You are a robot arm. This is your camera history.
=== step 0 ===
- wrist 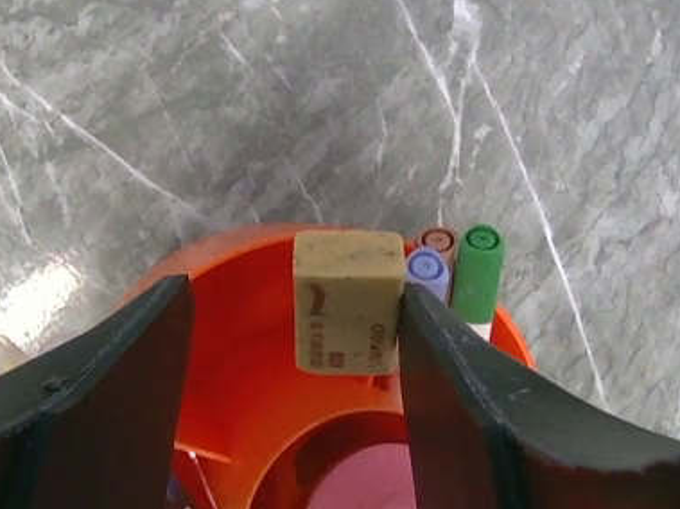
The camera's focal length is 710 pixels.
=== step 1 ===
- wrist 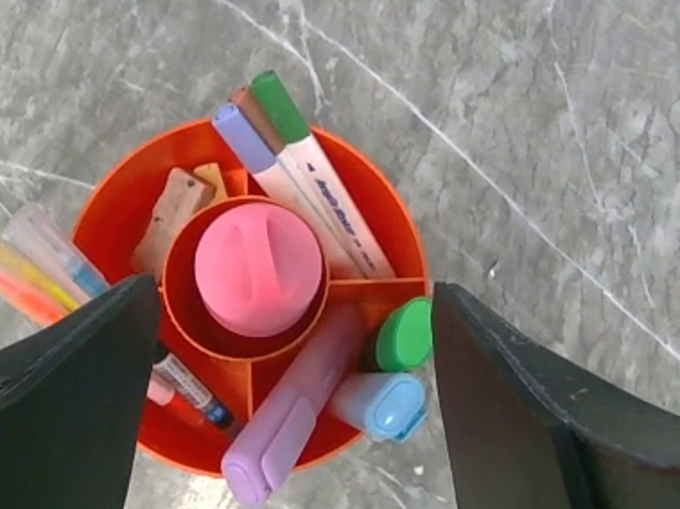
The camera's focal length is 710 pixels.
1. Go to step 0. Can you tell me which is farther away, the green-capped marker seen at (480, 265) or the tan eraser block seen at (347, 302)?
the green-capped marker
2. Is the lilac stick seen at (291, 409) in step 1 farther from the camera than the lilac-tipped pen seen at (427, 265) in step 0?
yes
